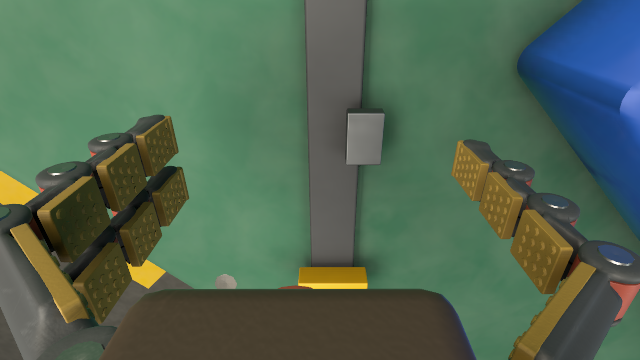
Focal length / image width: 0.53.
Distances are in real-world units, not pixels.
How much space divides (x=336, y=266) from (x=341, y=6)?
0.611ft

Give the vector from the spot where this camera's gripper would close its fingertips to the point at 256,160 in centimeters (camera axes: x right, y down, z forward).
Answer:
(-4.3, -0.3, 7.2)

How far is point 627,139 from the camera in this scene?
0.143 metres

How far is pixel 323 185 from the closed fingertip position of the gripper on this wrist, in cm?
7.4

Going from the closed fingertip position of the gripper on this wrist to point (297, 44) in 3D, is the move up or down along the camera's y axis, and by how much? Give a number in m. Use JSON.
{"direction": "up", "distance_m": 0.069}

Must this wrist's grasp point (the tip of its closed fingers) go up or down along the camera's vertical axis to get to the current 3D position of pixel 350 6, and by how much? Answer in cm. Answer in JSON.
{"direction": "up", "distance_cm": 8.3}

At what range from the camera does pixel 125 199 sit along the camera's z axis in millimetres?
122

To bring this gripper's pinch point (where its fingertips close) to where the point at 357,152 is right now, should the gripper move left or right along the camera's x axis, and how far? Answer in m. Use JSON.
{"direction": "right", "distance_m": 0.024}

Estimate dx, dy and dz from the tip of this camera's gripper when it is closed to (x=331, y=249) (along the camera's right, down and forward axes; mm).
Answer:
(10, 65, 100)

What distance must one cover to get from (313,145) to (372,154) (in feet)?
0.130

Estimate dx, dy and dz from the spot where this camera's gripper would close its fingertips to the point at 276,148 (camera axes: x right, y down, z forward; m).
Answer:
(-0.028, -0.011, 0.067)

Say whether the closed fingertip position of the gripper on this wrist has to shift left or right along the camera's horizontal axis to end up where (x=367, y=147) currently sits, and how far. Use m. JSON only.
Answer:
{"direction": "right", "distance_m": 0.030}

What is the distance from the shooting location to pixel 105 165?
0.113 metres

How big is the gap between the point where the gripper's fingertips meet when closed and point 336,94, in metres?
0.059

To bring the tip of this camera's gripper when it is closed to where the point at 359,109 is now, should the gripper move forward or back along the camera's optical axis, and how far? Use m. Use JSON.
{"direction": "forward", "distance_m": 0.037}

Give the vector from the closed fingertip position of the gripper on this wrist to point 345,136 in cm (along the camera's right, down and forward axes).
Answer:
(1.8, -1.7, 5.4)

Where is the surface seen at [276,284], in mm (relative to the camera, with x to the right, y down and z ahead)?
(-37, 90, 298)

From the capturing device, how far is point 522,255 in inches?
4.45

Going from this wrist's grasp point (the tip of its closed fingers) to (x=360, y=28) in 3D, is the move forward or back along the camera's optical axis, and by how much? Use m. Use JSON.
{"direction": "forward", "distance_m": 0.023}
